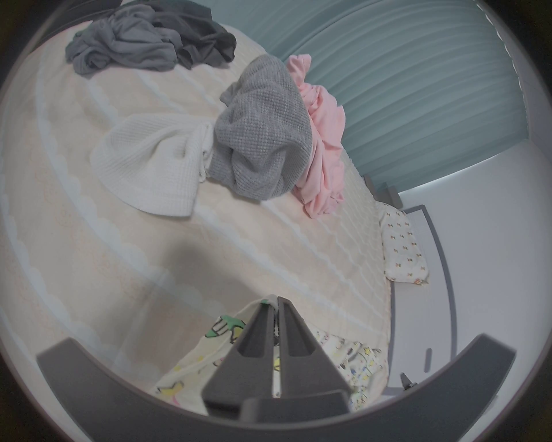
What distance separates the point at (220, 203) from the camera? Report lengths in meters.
The depth is 0.159 m.
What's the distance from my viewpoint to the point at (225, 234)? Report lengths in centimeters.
15.4 cm or so.
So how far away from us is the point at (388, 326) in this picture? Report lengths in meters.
Close to 0.635 m.
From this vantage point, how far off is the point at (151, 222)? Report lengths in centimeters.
Estimated at 10.5 cm.
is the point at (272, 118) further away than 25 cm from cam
No
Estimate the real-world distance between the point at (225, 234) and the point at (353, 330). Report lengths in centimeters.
Looks like 38.7 cm.
